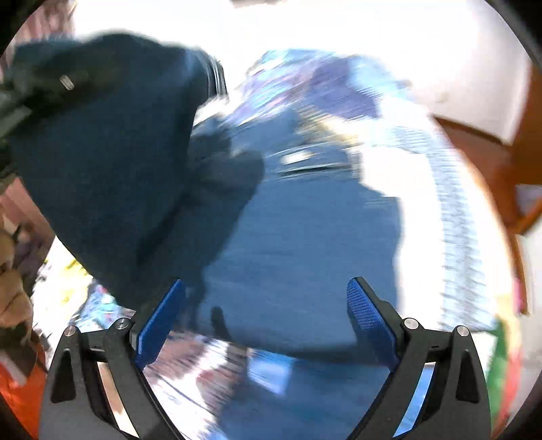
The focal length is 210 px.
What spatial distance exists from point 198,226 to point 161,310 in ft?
0.522

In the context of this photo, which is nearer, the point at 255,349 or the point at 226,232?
the point at 255,349

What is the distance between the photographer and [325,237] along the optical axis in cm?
19.9

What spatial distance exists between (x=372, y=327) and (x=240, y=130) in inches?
12.28

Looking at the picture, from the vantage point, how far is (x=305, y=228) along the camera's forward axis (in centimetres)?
20.9

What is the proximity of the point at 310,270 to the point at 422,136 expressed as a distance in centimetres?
34.4

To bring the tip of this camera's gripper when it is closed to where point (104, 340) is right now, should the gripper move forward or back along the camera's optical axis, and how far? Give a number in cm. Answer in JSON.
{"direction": "back", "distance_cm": 7.8}

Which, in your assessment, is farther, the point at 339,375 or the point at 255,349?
the point at 255,349

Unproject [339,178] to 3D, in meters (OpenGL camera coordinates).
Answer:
(0.091, 0.055, -0.236)

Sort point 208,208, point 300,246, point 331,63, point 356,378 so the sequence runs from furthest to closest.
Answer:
1. point 331,63
2. point 208,208
3. point 300,246
4. point 356,378

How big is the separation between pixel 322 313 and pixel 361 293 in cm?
7.9

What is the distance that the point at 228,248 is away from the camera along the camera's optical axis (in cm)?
20.9

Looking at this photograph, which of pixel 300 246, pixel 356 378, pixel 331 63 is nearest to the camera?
pixel 356 378

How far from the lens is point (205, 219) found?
0.771ft

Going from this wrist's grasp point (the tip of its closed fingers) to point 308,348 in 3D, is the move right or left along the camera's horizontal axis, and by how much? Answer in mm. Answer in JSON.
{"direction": "right", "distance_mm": 34}

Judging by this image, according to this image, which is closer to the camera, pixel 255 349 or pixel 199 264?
pixel 255 349

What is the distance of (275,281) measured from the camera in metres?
0.183

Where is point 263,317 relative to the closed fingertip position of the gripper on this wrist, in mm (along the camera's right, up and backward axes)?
(-2, -43, -34)

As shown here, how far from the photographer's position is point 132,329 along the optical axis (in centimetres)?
6.2

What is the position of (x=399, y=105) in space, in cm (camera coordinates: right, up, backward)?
(34.4, 30.1, -38.3)

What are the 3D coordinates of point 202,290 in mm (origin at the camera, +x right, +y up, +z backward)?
(-59, -64, -186)

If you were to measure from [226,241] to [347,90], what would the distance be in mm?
459

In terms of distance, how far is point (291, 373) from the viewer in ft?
0.417

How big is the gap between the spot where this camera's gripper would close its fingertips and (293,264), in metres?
0.065

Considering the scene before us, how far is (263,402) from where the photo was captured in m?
0.108

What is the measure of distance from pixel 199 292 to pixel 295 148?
214 millimetres

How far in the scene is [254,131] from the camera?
29.5 cm
